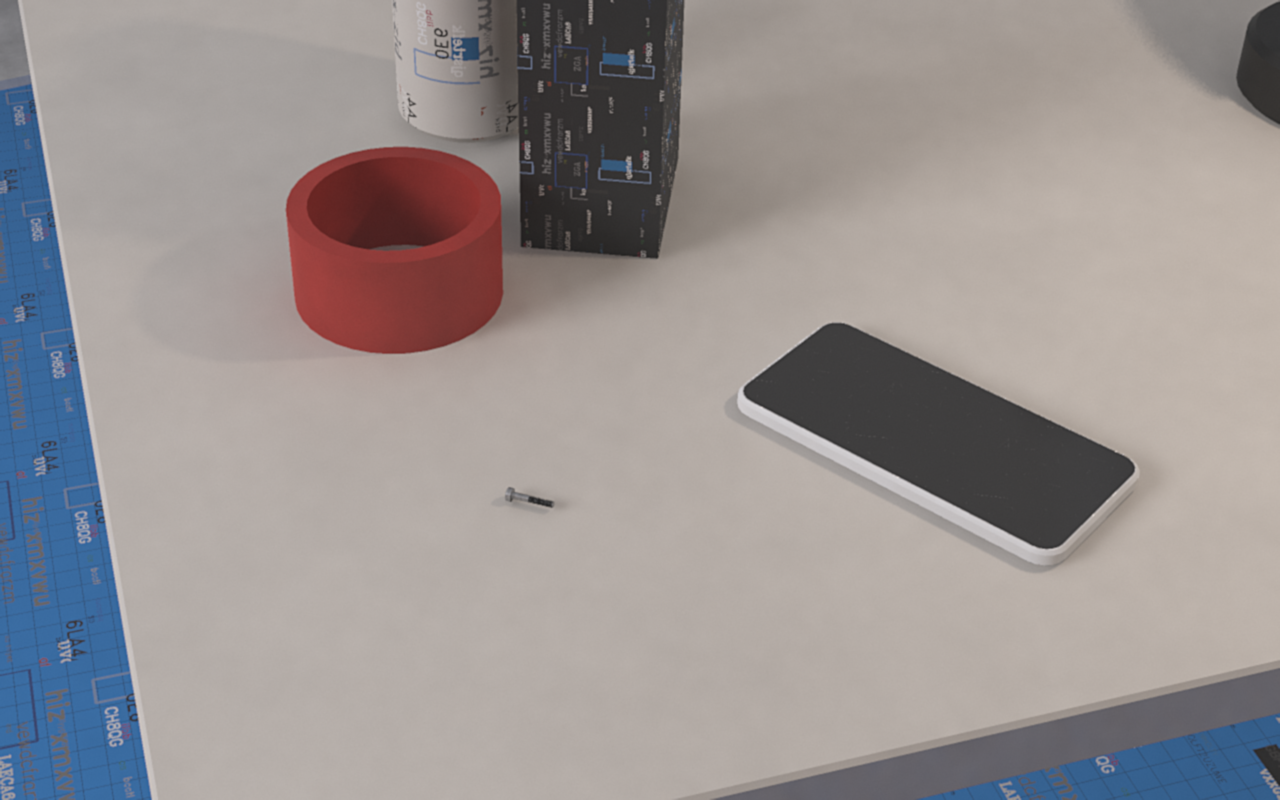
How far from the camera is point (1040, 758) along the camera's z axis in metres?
0.745

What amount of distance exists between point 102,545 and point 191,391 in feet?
3.877

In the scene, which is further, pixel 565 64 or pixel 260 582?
pixel 565 64

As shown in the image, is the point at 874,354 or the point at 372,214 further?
the point at 372,214

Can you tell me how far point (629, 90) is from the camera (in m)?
0.901

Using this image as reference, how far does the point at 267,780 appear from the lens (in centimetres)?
70.1

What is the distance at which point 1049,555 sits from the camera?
0.789 metres

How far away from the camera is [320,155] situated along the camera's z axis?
3.346 ft

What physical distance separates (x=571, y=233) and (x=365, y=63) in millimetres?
210

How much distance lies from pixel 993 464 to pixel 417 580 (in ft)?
0.776

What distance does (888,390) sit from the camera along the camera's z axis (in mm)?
866

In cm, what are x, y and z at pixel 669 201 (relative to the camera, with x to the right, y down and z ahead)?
(1.4, -9.6, 99.0)

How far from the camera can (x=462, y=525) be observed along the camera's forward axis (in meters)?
0.805

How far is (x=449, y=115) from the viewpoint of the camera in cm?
101.7

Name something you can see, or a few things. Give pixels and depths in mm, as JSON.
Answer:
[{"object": "bolt", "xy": [527, 498], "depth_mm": 813}]

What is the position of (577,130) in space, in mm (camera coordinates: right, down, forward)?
(-28, -120, 916)

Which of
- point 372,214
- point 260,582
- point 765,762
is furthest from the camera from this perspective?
point 372,214

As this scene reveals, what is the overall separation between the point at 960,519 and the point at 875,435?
5.6cm
